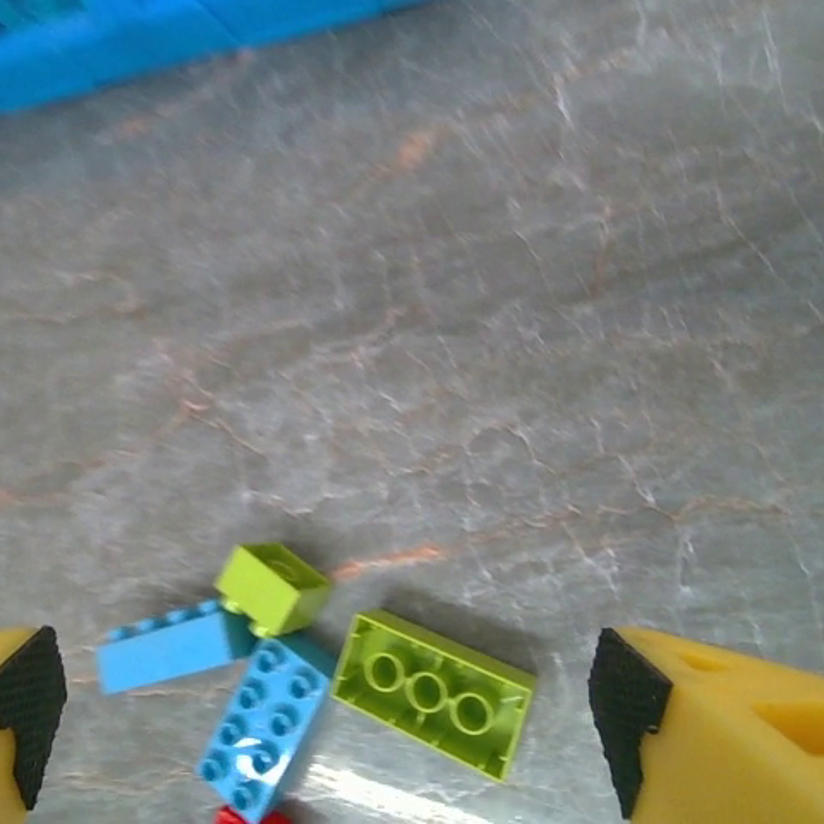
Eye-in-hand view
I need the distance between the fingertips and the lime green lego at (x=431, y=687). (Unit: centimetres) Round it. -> Approximately 16 centimeters.
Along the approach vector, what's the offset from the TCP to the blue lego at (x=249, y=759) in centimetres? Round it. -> Approximately 10 centimeters.
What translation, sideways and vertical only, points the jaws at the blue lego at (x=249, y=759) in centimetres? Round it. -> Left by 3 centimeters, down by 15 centimeters.
